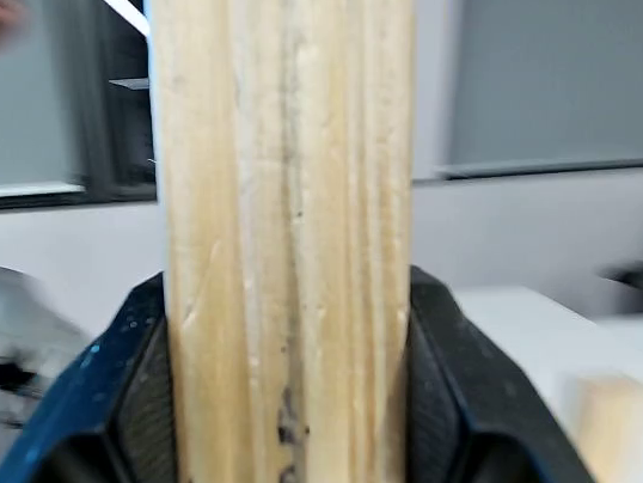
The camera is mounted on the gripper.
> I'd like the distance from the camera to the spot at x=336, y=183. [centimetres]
6.7 cm
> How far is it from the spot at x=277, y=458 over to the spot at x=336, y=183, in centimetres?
5.3 cm
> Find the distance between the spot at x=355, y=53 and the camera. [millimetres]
67 mm
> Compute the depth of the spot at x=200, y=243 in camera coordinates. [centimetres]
6.6 cm
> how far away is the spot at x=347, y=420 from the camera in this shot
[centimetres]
6.8 cm
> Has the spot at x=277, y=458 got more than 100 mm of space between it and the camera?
no
